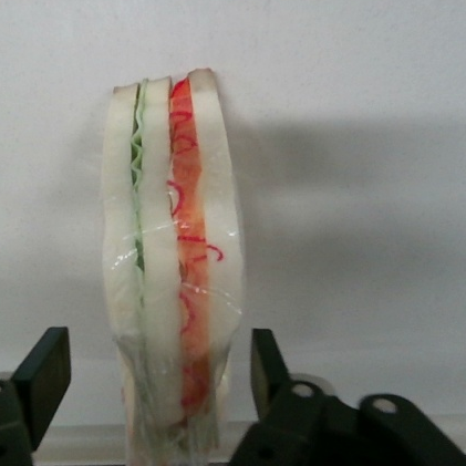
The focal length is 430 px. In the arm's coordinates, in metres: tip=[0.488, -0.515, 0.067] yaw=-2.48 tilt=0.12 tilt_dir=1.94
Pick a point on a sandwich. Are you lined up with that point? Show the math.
Sandwich: at (172, 268)
Where the gripper would land: (162, 343)
Error right in the image ~ 0.006 m
Error up in the image ~ 0.035 m
Image right, in the arm's axes = (cos(yaw), sin(yaw)) = (cos(-2.48), sin(-2.48)) = (-0.789, -0.614)
Image up, in the arm's axes = (-sin(yaw), cos(yaw)) = (0.614, -0.789)
Move = error right * image right + error up * image up = 0.006 * (-0.789, -0.614) + 0.035 * (0.614, -0.789) = (0.017, -0.031) m
New position = tip + move = (0.488, -0.515) + (0.017, -0.031) = (0.505, -0.546) m
Length of the move = sqrt(0.017**2 + (-0.031)**2) = 0.035 m
Lined up (within 0.02 m)? 0.035 >= 0.02, so no
